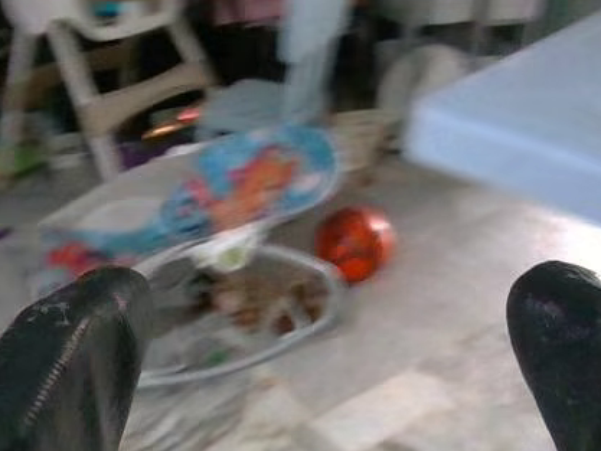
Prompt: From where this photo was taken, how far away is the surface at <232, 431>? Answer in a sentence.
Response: In this image, the depth of the surface at <232, 431> is roughly 1045 mm.

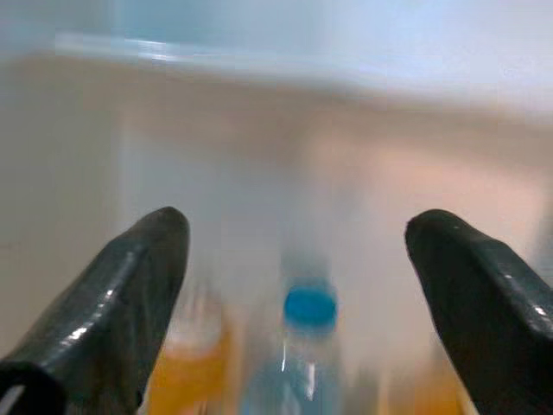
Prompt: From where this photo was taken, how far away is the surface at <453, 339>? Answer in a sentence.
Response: In this image, the depth of the surface at <453, 339> is roughly 78 mm.

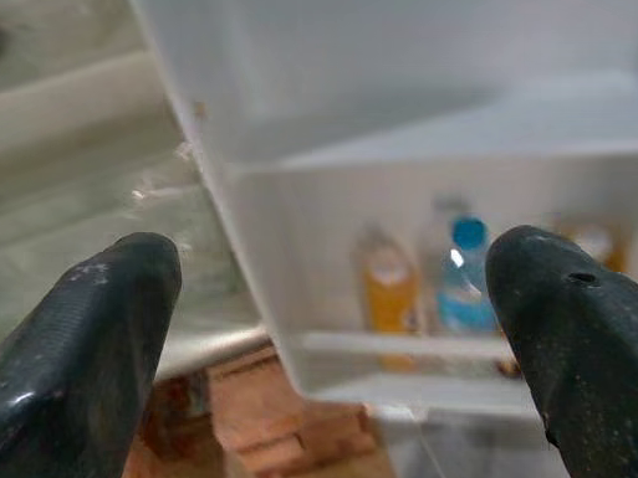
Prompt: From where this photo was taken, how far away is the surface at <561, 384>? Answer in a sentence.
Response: In this image, the depth of the surface at <561, 384> is roughly 78 mm.

